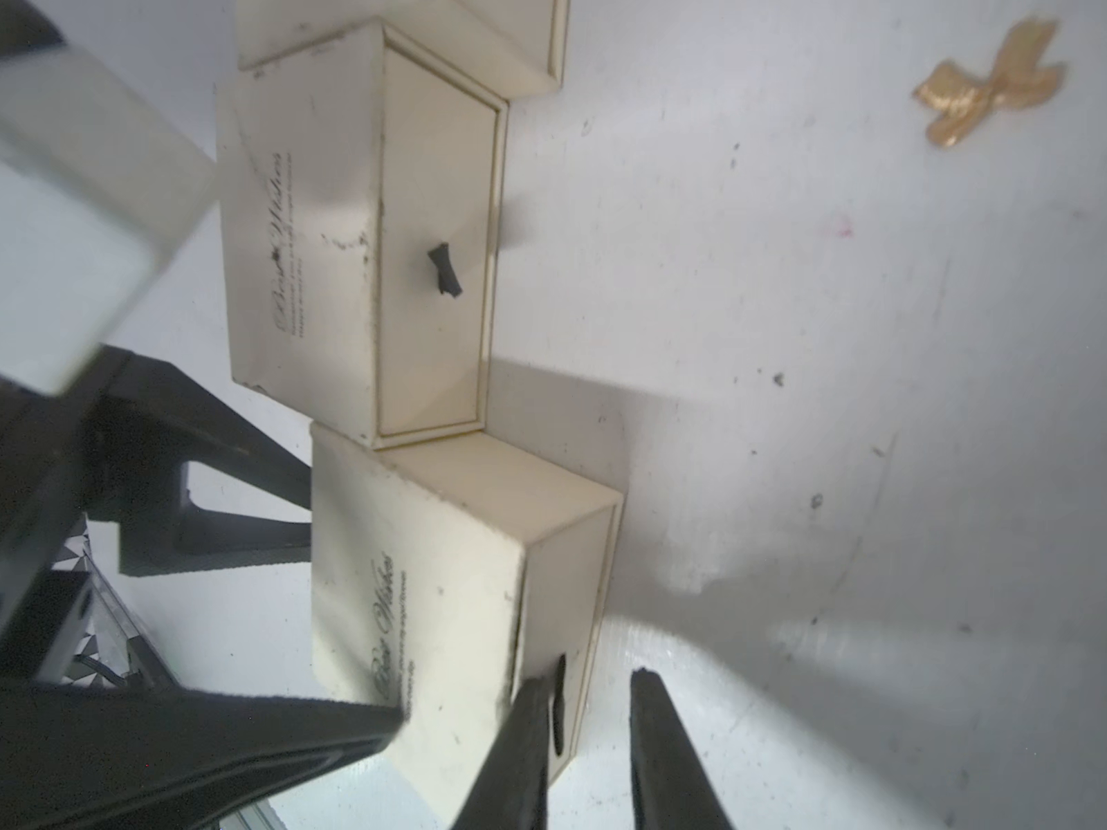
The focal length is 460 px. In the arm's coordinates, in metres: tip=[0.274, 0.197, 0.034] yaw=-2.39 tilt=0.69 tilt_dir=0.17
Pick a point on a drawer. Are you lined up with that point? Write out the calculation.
Drawer: at (361, 133)
Where the gripper would land if lowered vertically: (617, 641)
Gap right in the image ≈ -0.040 m
Gap up in the image ≈ 0.105 m
Image right, in the arm's axes = (cos(yaw), sin(yaw)) = (cos(-2.39), sin(-2.39)) = (-0.731, -0.683)
Image up, in the arm's axes = (-sin(yaw), cos(yaw)) = (0.683, -0.731)
Move = gap right * image right + gap up * image up = -0.040 * (-0.731, -0.683) + 0.105 * (0.683, -0.731) = (0.101, -0.049) m
Target = tip + move = (0.274, 0.197) + (0.101, -0.049) = (0.375, 0.148) m
Length of the move = sqrt(0.101^2 + (-0.049)^2) = 0.112 m
Lined up (within 0.02 m)? 0.112 >= 0.02, so no
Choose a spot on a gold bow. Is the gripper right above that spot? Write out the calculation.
Gold bow: at (1020, 84)
Where the gripper would land if lowered vertically: (617, 641)
Gap right in the image ≈ 0.061 m
Gap up in the image ≈ 0.099 m
Image right, in the arm's axes = (cos(yaw), sin(yaw)) = (cos(-2.39), sin(-2.39)) = (-0.731, -0.683)
Image up, in the arm's axes = (-sin(yaw), cos(yaw)) = (0.683, -0.731)
Move = gap right * image right + gap up * image up = 0.061 * (-0.731, -0.683) + 0.099 * (0.683, -0.731) = (0.023, -0.114) m
Target = tip + move = (0.274, 0.197) + (0.023, -0.114) = (0.297, 0.083) m
Length of the move = sqrt(0.023^2 + (-0.114)^2) = 0.116 m
Lined up (within 0.02 m)? 0.116 >= 0.02, so no
